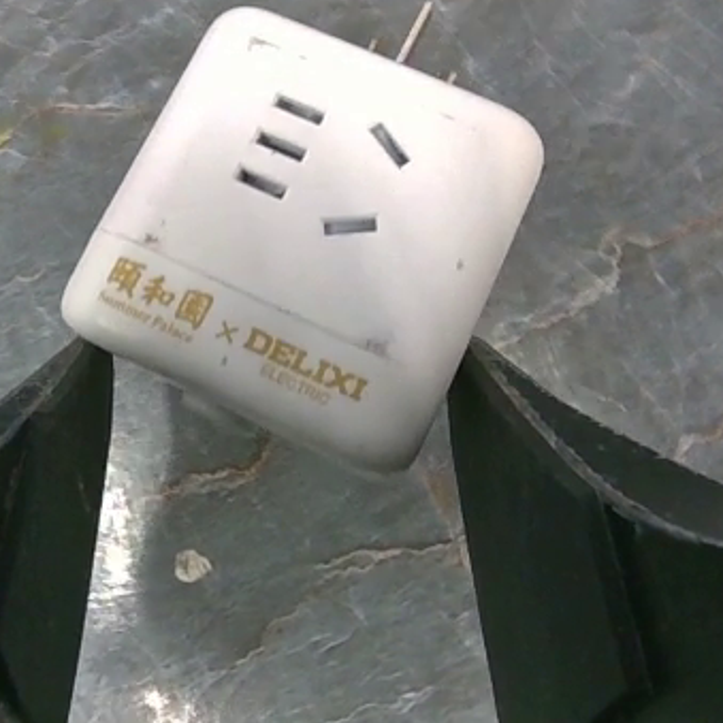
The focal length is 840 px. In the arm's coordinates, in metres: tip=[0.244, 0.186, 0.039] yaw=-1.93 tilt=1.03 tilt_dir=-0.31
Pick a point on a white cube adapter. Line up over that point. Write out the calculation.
White cube adapter: at (295, 252)
Spot straight below the gripper: (283, 359)
Error right in the picture ≈ 0.005 m
Error up in the picture ≈ 0.015 m
Picture right, in the arm's axes = (cos(yaw), sin(yaw)) = (cos(-1.93), sin(-1.93)) = (-0.352, -0.936)
Picture up, in the arm's axes = (-sin(yaw), cos(yaw)) = (0.936, -0.352)
Move = error right · picture right + error up · picture up = 0.005 · (-0.352, -0.936) + 0.015 · (0.936, -0.352) = (0.012, -0.010) m
New position = tip + move = (0.244, 0.186) + (0.012, -0.010) = (0.256, 0.176) m
Length of the move = √(0.012² + (-0.010)²) = 0.016 m
Lined up before moving (within 0.02 m)? 0.016 < 0.02, so yes
